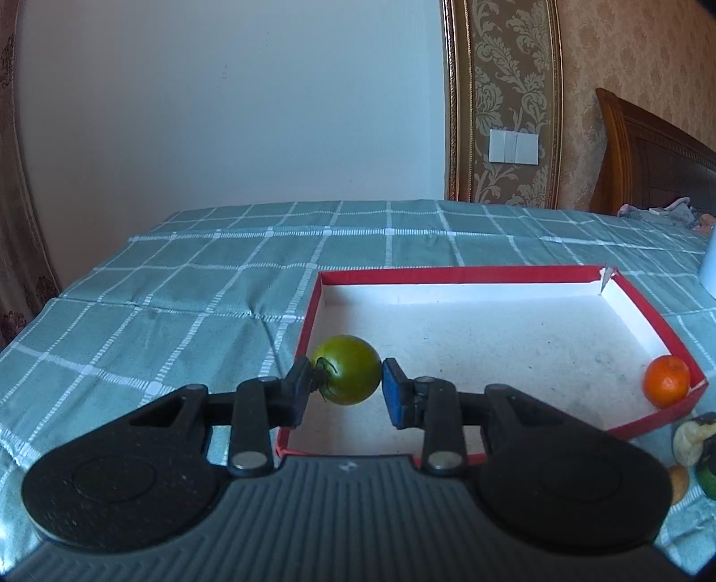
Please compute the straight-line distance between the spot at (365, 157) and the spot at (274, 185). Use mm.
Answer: Roughly 242 millimetres in a straight line.
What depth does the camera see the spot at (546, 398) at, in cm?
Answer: The camera is 19.7 centimetres from the spot at (546, 398).
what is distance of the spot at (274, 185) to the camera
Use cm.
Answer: That's 80.9 centimetres.
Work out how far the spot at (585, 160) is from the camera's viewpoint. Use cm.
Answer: Looks like 88.3 centimetres.
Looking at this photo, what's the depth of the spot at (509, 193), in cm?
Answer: It's 83.9 centimetres away.
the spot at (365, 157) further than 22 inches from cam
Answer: Yes.
